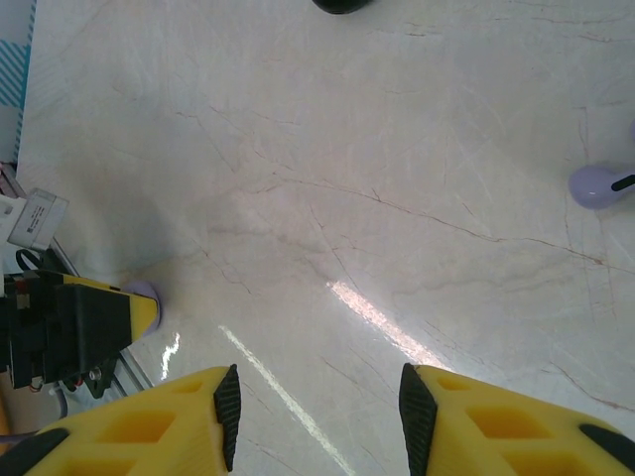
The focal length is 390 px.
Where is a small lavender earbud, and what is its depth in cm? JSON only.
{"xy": [598, 185], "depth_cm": 13.4}
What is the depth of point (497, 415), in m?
0.069
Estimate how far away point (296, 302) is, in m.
0.240
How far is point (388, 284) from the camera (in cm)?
20.0
